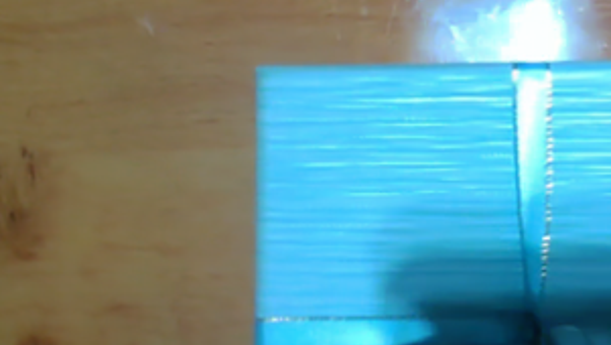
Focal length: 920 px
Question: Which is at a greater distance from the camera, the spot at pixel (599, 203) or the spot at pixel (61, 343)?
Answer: the spot at pixel (61, 343)

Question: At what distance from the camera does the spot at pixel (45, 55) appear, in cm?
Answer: 34.5 centimeters

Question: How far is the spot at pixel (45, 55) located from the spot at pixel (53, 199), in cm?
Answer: 5.2 centimeters

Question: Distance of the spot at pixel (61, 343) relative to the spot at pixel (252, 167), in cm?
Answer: 9.3 centimeters

